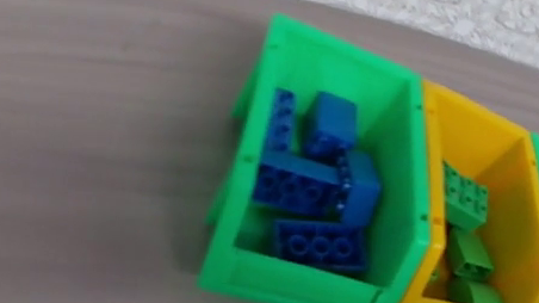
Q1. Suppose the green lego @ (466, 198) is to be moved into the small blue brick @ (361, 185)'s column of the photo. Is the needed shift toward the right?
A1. no

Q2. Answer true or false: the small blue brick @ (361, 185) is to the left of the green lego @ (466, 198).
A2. true

